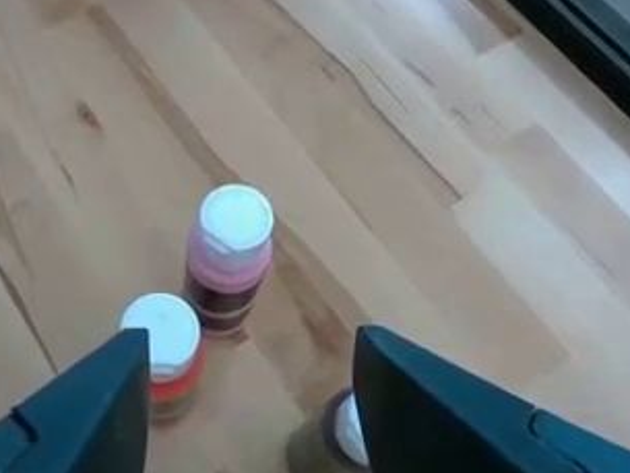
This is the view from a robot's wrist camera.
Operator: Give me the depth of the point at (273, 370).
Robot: 32.2 cm
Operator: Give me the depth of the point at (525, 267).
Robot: 37.5 cm
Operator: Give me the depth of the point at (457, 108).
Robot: 41.3 cm
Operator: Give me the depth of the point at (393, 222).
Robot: 37.1 cm
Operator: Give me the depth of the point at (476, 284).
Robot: 36.5 cm
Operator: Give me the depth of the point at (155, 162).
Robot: 35.7 cm
